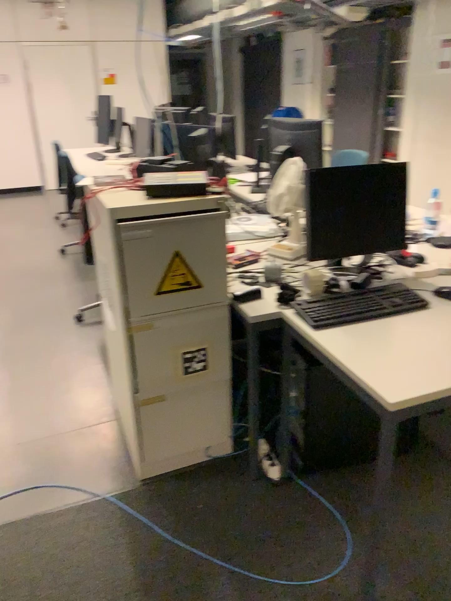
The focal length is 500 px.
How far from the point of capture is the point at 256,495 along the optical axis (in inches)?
75.6

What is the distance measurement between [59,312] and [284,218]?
2.02 meters

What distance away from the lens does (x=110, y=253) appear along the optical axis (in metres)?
1.66

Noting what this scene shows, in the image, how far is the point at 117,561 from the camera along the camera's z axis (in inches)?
65.6

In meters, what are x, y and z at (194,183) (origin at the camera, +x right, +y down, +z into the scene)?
(-0.10, -0.39, 1.75)

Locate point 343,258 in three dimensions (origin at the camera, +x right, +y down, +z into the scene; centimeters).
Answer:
(49, -15, 205)

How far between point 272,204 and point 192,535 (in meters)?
1.36

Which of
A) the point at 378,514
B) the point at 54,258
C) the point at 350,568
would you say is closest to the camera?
the point at 350,568

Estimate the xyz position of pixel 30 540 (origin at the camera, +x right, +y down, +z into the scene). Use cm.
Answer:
(-68, 86, 175)

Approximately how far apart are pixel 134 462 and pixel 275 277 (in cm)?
94

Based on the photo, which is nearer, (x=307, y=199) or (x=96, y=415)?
(x=307, y=199)

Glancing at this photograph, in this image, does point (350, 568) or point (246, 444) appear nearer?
point (350, 568)

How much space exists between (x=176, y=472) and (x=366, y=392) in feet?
3.48

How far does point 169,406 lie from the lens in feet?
6.35

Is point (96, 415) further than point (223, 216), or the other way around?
point (96, 415)

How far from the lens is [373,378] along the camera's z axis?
1.34 m

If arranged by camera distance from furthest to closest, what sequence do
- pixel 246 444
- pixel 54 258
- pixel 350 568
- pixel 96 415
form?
pixel 54 258 → pixel 96 415 → pixel 246 444 → pixel 350 568

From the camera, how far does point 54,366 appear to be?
9.31ft

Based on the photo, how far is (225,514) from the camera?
6.02ft

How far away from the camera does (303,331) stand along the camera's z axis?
1.59 m

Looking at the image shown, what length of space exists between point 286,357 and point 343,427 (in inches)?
15.1

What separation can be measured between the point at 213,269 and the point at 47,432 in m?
1.20

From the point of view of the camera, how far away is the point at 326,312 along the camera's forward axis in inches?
65.7
